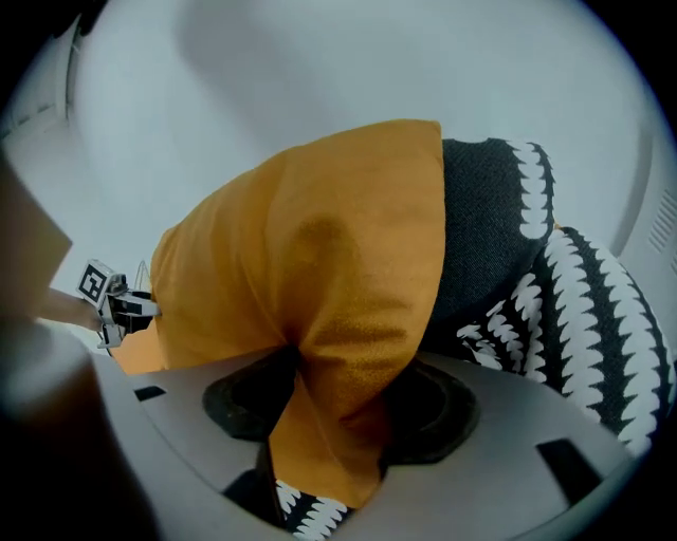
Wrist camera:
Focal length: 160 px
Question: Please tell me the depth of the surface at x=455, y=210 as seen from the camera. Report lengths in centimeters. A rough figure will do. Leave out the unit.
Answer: 15

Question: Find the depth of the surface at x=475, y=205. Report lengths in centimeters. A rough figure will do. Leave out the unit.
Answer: 14

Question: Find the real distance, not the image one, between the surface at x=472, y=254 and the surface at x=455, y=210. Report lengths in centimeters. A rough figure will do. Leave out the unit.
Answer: 6

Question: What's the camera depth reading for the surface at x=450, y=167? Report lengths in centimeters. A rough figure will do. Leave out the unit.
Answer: 14

